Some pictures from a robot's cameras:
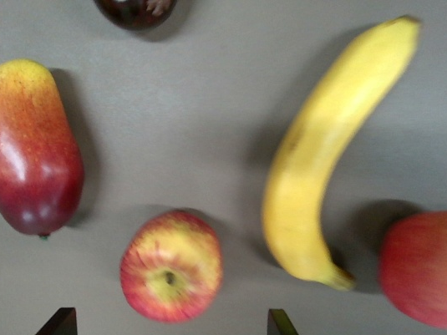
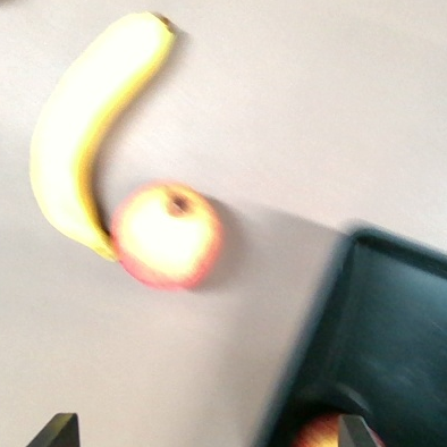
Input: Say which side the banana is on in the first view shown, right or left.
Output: right
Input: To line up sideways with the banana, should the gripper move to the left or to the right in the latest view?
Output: left
